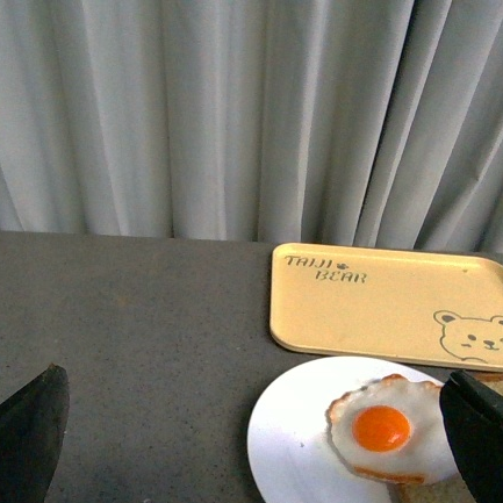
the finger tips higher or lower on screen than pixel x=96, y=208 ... lower
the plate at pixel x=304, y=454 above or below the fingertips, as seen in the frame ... below
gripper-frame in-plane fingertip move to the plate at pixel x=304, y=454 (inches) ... right 2.7, down 9.3
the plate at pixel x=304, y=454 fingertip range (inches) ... 11.9
